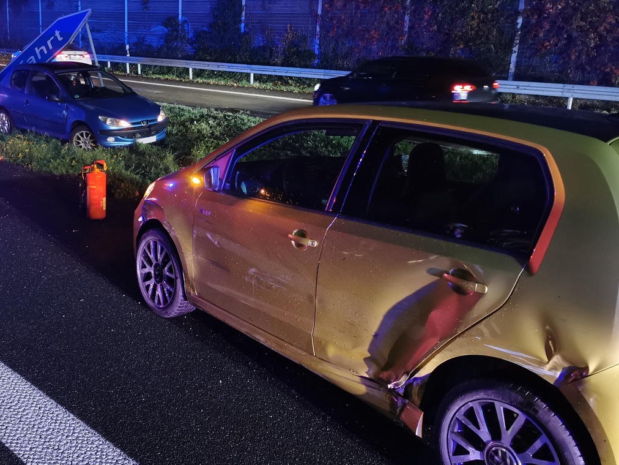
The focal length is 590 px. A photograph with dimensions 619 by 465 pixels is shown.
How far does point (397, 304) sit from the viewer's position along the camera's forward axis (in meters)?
2.80

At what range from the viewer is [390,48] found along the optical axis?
79.1ft

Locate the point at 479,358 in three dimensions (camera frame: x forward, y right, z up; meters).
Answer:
(2.59, 0.74, -0.54)

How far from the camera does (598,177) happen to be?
2336 mm

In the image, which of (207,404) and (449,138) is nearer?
(449,138)

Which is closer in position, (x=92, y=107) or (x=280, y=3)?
(x=92, y=107)

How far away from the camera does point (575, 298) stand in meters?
2.26

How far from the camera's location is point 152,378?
3.68 meters

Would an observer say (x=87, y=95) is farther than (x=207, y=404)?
Yes

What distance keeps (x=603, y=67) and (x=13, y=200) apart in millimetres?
18293

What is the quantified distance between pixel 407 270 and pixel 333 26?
24418mm

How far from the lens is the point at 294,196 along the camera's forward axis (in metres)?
3.42

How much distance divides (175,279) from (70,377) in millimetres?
990

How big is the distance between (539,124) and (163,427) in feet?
8.01

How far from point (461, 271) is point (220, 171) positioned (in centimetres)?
192

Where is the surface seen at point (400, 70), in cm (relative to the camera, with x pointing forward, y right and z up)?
(1431, 218, 385)

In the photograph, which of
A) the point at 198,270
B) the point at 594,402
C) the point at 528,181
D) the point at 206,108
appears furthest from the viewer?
the point at 206,108

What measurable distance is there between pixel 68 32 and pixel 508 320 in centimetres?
1151

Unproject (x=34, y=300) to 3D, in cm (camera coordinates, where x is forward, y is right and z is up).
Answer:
(469, -220, -54)

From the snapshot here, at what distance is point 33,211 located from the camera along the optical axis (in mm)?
7015

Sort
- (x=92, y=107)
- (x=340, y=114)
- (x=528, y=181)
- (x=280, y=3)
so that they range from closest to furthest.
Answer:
(x=528, y=181) < (x=340, y=114) < (x=92, y=107) < (x=280, y=3)

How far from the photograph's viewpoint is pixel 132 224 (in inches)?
267

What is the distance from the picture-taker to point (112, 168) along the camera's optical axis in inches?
327
